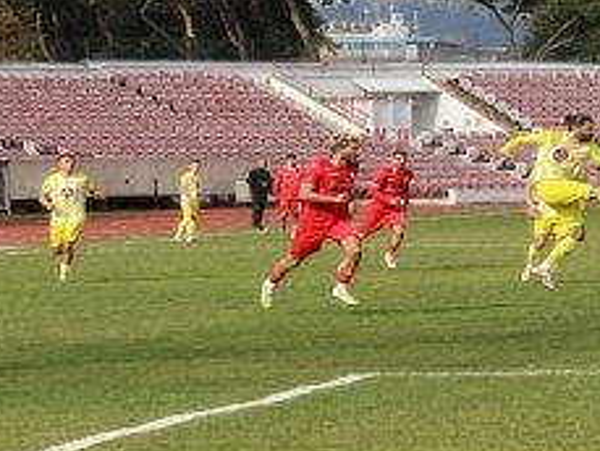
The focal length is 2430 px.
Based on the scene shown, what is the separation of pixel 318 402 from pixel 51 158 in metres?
60.0

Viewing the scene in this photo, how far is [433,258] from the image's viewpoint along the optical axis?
3992cm

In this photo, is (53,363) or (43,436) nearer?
(43,436)

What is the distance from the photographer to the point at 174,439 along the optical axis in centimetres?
1421

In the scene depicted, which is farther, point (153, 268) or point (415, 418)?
point (153, 268)

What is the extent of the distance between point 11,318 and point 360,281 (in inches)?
287

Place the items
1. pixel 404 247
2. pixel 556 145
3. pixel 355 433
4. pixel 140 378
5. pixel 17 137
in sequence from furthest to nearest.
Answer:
pixel 17 137
pixel 404 247
pixel 556 145
pixel 140 378
pixel 355 433

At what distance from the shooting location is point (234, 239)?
168ft

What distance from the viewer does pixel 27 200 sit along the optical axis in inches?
2851

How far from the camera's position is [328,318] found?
25.2 metres

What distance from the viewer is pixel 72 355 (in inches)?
830

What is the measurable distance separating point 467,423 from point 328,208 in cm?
1190

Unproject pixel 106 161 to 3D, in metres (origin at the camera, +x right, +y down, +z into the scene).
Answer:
(-5.94, -1.98, 75.54)

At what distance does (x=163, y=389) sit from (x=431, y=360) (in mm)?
2916

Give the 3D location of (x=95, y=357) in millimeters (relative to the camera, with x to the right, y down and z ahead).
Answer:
(-1714, 1112, 20750)

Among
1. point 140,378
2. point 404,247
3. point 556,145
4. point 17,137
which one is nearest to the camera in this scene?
point 140,378

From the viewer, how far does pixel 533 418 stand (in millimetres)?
15007

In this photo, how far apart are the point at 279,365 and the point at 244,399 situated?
2.84m

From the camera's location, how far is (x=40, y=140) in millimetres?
80120

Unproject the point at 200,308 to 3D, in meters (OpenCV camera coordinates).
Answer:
(-1.11, 0.93, 27.61)

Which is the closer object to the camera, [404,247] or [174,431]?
[174,431]

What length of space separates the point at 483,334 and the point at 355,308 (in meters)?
4.46

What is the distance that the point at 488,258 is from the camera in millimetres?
39565
